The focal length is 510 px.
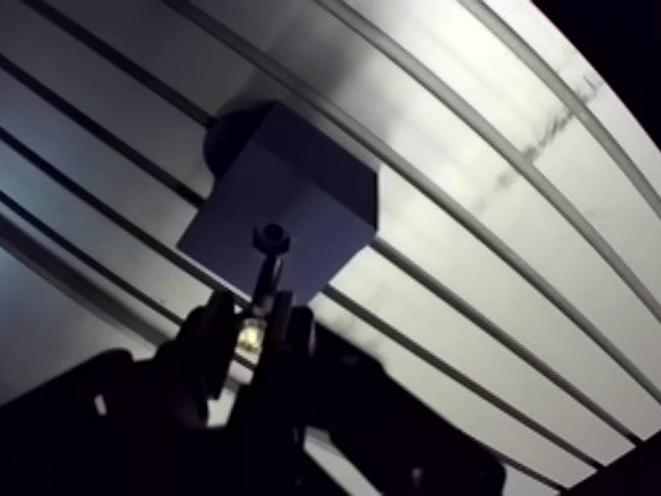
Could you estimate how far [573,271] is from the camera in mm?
320

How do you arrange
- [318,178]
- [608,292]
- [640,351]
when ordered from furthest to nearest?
1. [640,351]
2. [608,292]
3. [318,178]

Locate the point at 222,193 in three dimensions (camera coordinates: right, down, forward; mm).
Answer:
(-51, -26, 236)

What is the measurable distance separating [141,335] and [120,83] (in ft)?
0.641

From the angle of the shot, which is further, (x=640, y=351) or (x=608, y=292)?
(x=640, y=351)

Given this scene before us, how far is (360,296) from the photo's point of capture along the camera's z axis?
0.345 meters

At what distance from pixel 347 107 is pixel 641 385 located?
346mm

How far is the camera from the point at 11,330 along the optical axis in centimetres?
38.7

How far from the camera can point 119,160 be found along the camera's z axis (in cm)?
30.9

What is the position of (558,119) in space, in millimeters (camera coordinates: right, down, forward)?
(134, -77, 269)

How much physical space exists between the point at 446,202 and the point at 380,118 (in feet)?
0.233

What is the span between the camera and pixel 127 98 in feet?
0.939

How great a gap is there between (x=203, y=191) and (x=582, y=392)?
339 mm

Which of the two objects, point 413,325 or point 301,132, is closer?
point 301,132

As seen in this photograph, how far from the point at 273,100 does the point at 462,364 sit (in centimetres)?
23.6

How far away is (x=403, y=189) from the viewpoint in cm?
30.3

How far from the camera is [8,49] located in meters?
0.270

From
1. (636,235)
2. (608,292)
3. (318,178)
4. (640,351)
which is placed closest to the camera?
(318,178)

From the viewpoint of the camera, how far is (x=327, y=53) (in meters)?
0.265

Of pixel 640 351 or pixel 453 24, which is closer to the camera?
pixel 453 24

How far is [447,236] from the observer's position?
0.316 metres

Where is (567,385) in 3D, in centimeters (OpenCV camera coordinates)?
(20.3, 11.7, 38.7)

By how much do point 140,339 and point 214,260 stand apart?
162mm
